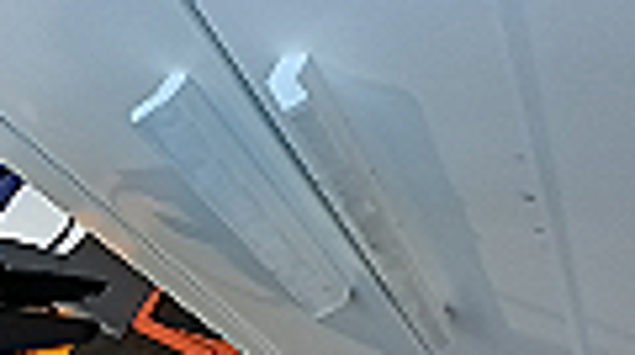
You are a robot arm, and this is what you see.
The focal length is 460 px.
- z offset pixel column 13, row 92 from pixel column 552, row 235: 10.3 centimeters
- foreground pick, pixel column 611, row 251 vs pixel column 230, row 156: Pixel column 611, row 251
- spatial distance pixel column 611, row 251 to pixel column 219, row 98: 17.3 centimeters
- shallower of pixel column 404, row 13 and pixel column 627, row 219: Pixel column 404, row 13
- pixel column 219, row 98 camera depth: 21.0 centimeters
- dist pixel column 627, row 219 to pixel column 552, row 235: 2.9 centimeters
